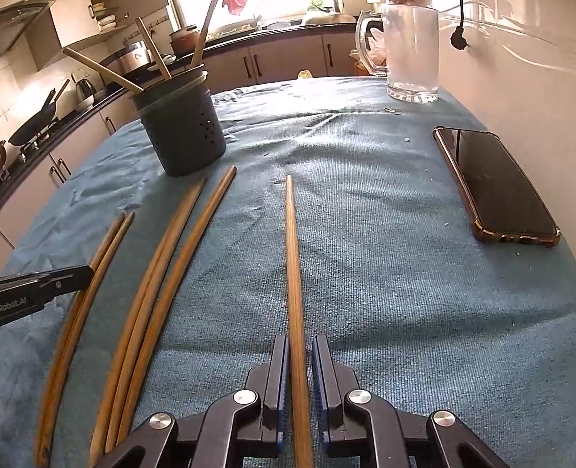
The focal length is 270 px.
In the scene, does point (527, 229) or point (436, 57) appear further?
point (436, 57)

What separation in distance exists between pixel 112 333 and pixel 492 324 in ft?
0.78

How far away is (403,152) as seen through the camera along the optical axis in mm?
232

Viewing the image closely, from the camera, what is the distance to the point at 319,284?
0.15m

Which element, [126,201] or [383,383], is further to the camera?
[126,201]

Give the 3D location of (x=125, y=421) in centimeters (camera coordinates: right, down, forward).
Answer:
(-9.2, 9.8, 10.3)

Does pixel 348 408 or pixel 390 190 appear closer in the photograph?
pixel 348 408

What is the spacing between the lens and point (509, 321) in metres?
0.11

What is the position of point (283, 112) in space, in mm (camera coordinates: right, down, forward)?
(-8, -166, 346)

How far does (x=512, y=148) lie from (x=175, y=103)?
1.664 ft

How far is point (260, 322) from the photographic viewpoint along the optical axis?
0.14 metres

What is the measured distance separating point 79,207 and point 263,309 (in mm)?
333

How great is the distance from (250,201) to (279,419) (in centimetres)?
17.2

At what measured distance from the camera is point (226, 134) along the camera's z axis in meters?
0.33

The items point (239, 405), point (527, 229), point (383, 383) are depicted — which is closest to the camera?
point (239, 405)

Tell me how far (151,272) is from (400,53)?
404 millimetres

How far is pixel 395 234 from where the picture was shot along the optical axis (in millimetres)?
167

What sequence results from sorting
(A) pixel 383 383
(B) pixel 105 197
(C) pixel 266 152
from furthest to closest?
(B) pixel 105 197
(C) pixel 266 152
(A) pixel 383 383

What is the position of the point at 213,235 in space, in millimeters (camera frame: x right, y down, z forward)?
(-55, 0, 197)

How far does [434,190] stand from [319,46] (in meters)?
1.32

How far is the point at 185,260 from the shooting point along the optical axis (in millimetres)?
179

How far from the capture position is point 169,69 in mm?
1270

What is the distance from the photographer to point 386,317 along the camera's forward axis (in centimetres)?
12.7
